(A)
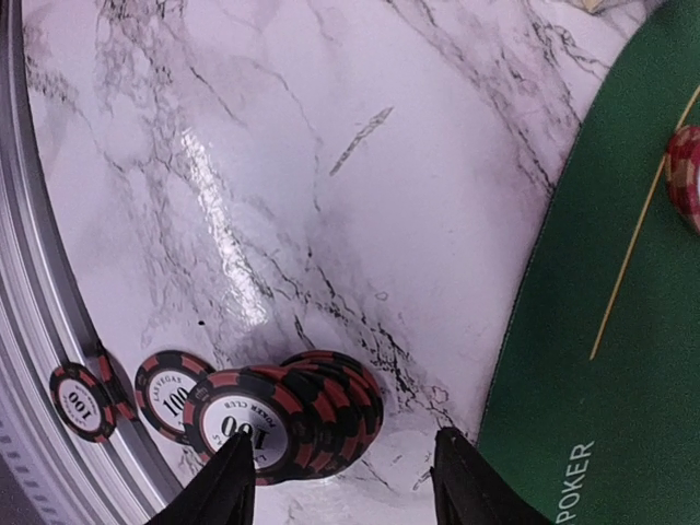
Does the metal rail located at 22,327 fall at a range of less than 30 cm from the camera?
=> Yes.
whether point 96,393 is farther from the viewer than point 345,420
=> Yes.
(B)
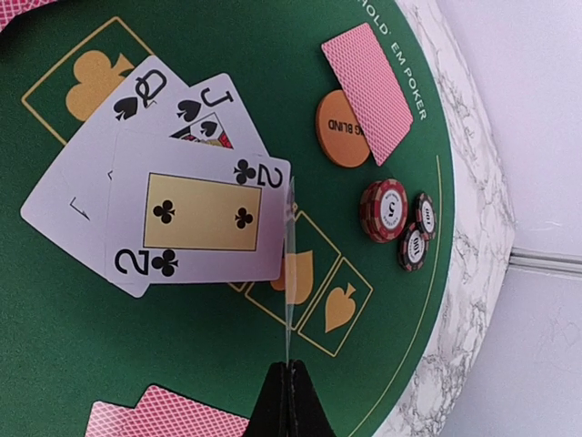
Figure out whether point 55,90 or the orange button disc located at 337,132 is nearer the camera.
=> Point 55,90.
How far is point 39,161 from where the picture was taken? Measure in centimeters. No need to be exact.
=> 9 cm.
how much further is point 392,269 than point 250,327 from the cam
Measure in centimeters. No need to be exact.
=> 7 cm.
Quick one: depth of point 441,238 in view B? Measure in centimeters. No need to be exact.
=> 28 cm.
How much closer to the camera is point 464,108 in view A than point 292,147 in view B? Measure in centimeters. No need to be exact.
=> 6 cm.
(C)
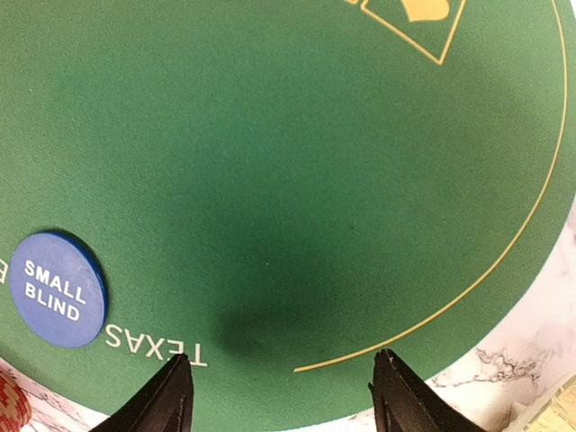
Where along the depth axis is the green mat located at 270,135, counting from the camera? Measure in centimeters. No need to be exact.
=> 11 cm.
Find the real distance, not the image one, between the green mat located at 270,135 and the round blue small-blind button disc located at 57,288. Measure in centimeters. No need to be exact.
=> 10 cm.
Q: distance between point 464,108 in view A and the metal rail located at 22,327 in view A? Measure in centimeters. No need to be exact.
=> 21 cm.
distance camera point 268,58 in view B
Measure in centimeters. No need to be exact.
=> 15 cm.
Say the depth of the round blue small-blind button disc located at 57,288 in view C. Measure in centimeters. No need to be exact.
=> 10 cm.
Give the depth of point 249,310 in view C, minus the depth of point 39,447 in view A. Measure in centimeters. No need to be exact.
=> -3 cm.
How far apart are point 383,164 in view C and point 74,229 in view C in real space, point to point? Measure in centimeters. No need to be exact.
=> 12 cm.
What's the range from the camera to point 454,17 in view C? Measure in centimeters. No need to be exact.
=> 11 cm.
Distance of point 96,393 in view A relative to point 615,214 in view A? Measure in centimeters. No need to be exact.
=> 21 cm.
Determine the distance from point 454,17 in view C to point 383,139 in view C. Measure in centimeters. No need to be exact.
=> 8 cm.
